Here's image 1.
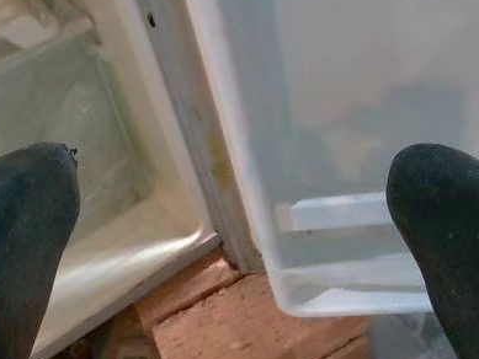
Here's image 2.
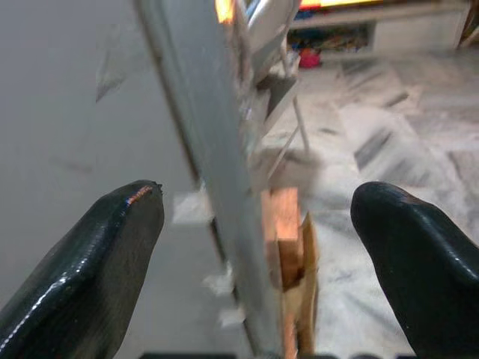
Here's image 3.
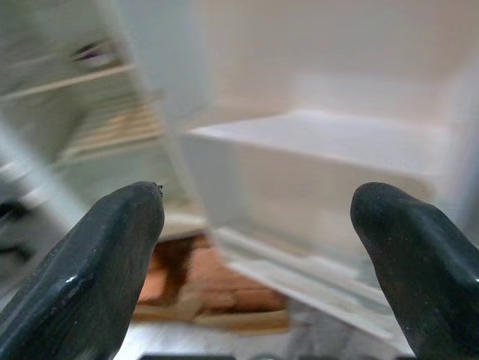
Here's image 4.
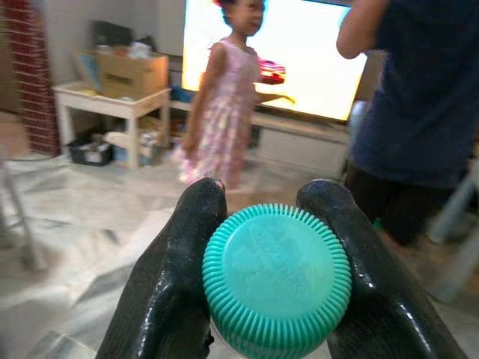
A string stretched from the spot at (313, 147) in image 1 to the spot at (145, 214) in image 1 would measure 288 millimetres.
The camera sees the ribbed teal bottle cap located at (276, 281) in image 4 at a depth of 62 millimetres.
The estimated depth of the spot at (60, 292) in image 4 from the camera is 1031 millimetres.
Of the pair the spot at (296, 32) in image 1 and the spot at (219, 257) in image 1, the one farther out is the spot at (219, 257) in image 1.
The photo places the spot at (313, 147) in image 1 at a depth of 319 millimetres.
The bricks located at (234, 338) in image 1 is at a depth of 511 millimetres.
